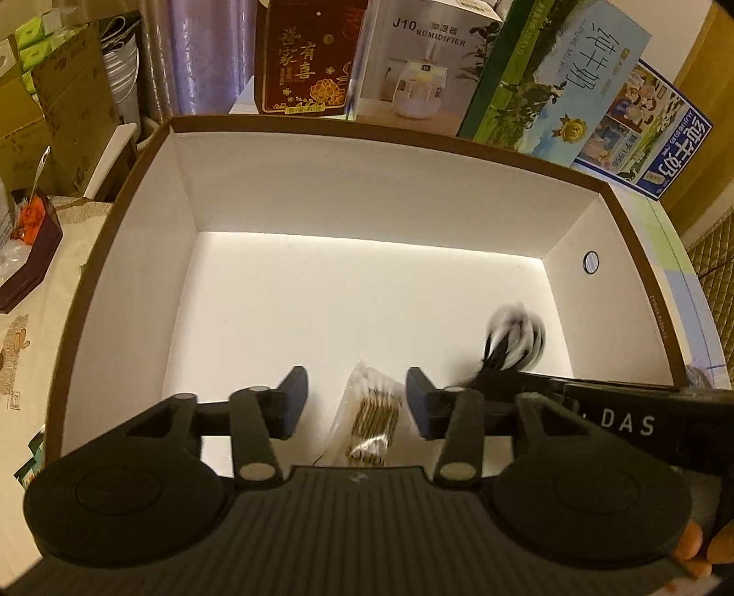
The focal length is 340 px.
Between pixel x=91, y=217 and pixel x=524, y=538, the greater distance from the camera belongs to pixel x=91, y=217.
Between pixel x=634, y=205 and pixel x=479, y=224, the greater distance from the camera belongs to pixel x=634, y=205.
Between pixel x=556, y=328 and pixel x=561, y=430, the greater distance from the camera belongs to pixel x=556, y=328.
